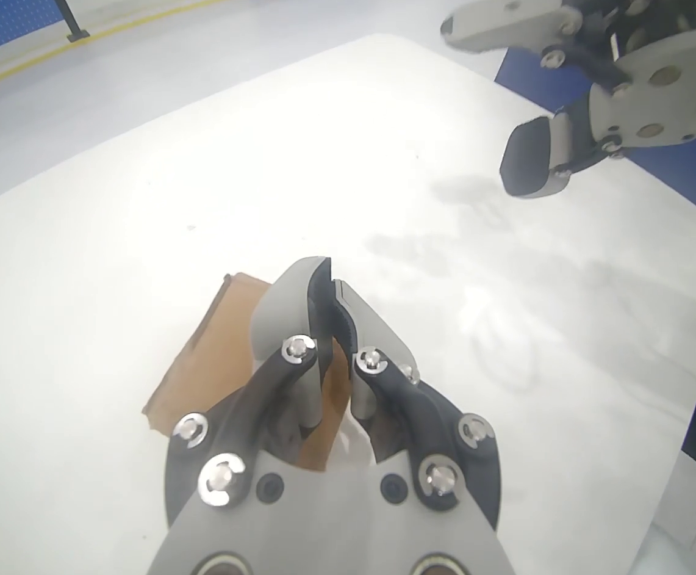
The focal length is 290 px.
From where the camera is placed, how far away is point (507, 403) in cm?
21.4

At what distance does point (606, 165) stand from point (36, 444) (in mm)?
629

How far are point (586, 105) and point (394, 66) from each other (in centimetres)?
35.1

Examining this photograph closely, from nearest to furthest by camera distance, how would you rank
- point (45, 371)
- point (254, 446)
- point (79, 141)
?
point (254, 446), point (45, 371), point (79, 141)

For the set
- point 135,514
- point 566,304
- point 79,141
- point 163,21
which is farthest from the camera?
point 163,21

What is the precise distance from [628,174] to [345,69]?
40.3 centimetres

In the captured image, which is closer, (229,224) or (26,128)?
(229,224)

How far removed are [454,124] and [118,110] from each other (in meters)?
2.006

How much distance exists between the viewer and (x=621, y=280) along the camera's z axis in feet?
0.904

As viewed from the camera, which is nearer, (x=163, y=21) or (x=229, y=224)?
(x=229, y=224)

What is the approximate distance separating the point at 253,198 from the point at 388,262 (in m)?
0.151

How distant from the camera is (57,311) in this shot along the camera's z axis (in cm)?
22.3

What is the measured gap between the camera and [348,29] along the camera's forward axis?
2041mm

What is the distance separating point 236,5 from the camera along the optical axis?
2.174 meters

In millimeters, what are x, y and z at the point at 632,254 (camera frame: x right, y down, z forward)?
(292, -34, 293)

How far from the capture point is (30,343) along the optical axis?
8.23 inches

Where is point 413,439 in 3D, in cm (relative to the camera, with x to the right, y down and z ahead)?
(1.6, 3.6, 6.9)

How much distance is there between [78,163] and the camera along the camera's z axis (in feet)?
0.987

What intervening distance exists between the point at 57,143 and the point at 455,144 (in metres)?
2.057

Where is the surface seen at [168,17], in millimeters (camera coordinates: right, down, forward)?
(-1438, -2165, 2103)

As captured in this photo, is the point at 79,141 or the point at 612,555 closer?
the point at 612,555

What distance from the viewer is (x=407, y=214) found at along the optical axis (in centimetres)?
29.5

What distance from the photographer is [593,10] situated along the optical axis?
0.347 feet
